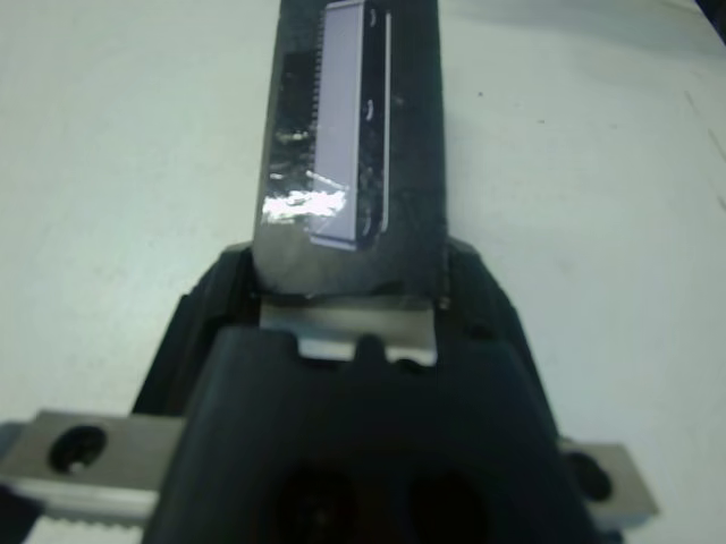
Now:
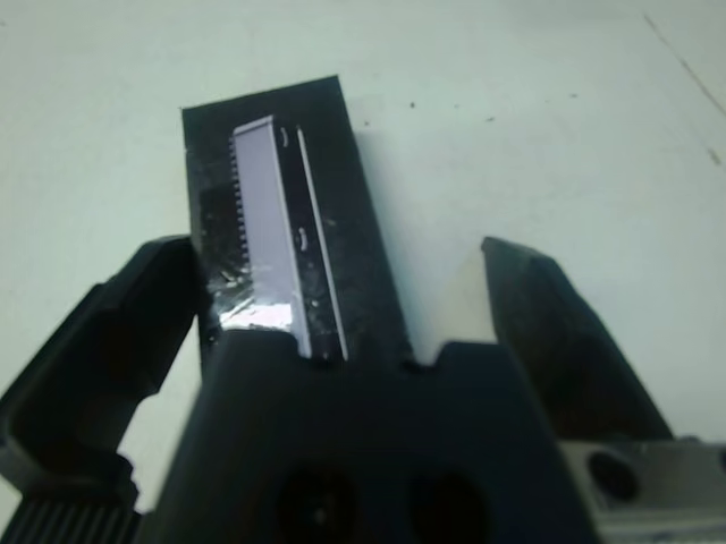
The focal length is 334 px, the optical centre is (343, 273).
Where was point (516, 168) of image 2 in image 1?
[552, 157]
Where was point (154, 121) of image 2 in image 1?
[251, 40]
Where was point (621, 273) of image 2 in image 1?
[624, 259]
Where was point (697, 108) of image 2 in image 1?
[712, 160]
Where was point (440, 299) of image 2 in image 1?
[461, 236]
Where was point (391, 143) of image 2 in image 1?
[450, 110]
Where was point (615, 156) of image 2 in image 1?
[637, 173]
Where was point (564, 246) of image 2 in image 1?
[579, 225]
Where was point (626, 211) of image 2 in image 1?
[638, 215]
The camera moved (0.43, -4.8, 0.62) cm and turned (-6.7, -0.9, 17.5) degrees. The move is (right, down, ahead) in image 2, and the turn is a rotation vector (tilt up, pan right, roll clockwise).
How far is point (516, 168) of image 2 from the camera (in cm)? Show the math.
Match in image 1: (552, 157)
Lens distortion: small
With the camera's turn undone = (552, 157) rotated by (6.7, 0.9, -17.5) degrees = (518, 46)
Shift in y = 46 - 168 = -122 px
Pixels from centre = 46 - 273 = -227 px
Depth = (focal length · move down - pixels from centre · move ahead) / shift = (334 · (-4.8) - (-227) · 0.62) / (-122) = (-1603.2 - (-140.74)) / (-122) = -1462.46 / (-122) = 12.0 cm
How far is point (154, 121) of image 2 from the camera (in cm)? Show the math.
Match in image 1: (251, 40)
Lens distortion: small
With the camera's turn undone = (251, 40) rotated by (6.7, 0.9, -17.5) degrees = (171, 22)
Shift in y = 22 - 121 = -99 px
Pixels from centre = 22 - 273 = -251 px
Depth = (focal length · move down - pixels from centre · move ahead) / shift = (334 · (-4.8) - (-251) · 0.62) / (-99) = (-1603.2 - (-155.62)) / (-99) = -1447.58 / (-99) = 14.6 cm
